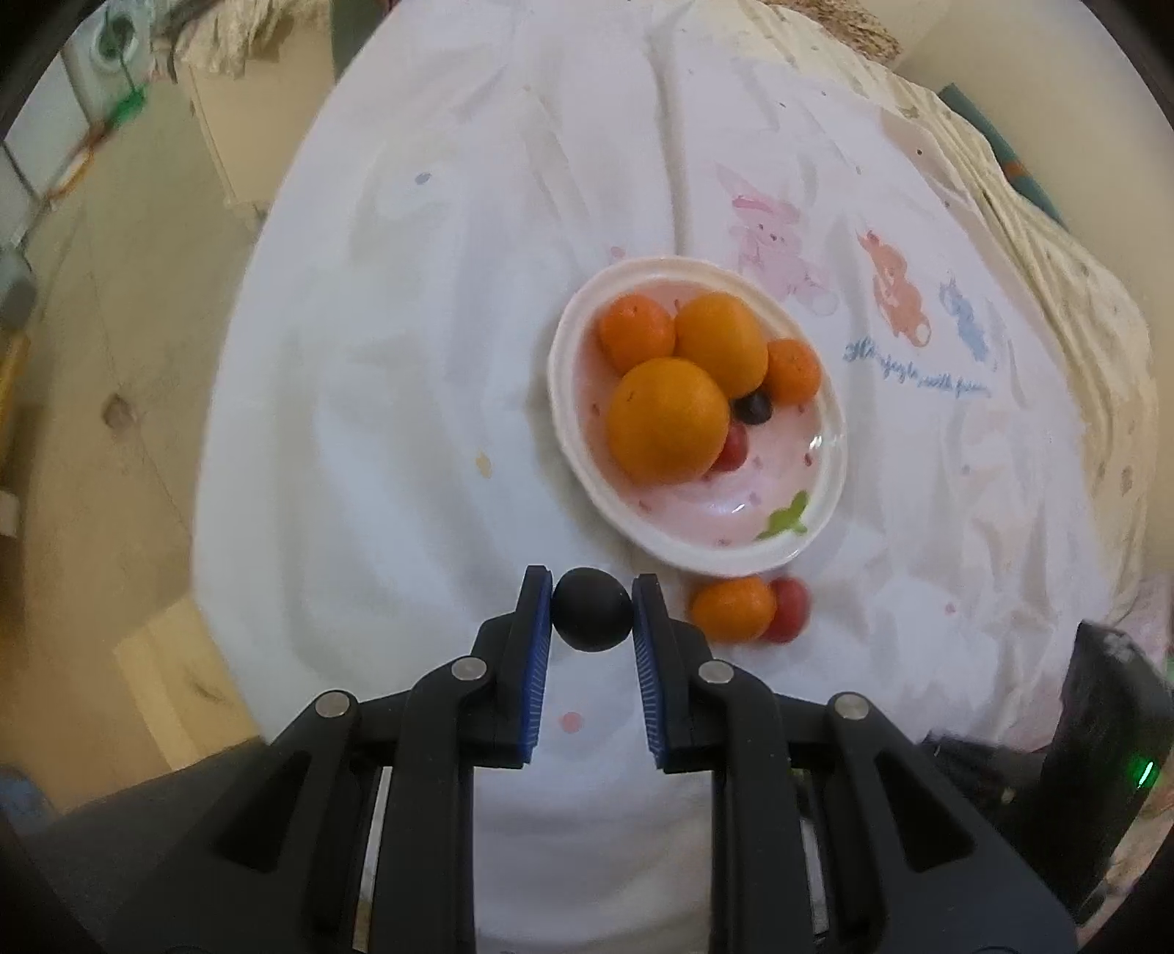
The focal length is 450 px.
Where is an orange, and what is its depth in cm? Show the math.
Location: (666, 415)
Edges: (667, 357), (667, 483)
Size in the image = 483 - 357 = 126 px
Actual size ≈ 6.1 cm
Distance = focal length * actual size / size in the image = 450 * 6.1 / 126 = 21.8 cm
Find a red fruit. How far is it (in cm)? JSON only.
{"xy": [792, 597], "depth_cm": 22.9}
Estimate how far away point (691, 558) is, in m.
0.215
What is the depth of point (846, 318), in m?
0.323
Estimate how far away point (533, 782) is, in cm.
17.0
